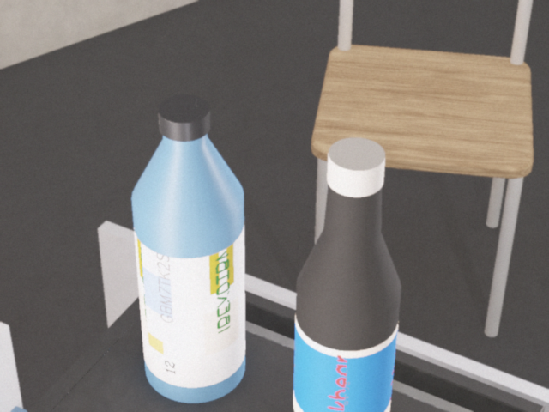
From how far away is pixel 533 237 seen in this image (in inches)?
116.91

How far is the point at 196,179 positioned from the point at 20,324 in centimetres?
207.5

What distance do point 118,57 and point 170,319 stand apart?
2.888 meters

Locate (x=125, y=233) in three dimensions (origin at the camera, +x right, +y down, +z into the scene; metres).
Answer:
(-0.206, 0.039, 1.716)

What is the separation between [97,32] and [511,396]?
298.9 centimetres

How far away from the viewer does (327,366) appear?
2.336 feet

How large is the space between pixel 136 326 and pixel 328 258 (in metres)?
0.244

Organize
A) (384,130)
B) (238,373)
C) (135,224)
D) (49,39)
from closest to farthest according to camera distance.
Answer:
(135,224) < (238,373) < (384,130) < (49,39)

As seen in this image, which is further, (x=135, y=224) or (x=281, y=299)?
(x=281, y=299)

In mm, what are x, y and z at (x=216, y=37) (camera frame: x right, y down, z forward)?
(-172, -502, 3689)

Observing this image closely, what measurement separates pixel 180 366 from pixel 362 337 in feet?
0.516

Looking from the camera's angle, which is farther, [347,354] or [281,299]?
[281,299]

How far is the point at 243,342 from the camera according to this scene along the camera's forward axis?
82.5 centimetres

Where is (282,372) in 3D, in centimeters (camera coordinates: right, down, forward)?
(0.6, 11.4, 84.6)

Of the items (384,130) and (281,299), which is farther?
(384,130)

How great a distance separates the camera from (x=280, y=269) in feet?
9.421

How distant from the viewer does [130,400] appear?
0.825m

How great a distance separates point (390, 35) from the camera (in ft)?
12.157

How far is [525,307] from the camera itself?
2775mm

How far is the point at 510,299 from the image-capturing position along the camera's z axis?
2797 millimetres

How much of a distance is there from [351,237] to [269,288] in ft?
3.174

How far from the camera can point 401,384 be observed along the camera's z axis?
2.906 feet

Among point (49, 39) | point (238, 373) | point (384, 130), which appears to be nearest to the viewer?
point (238, 373)
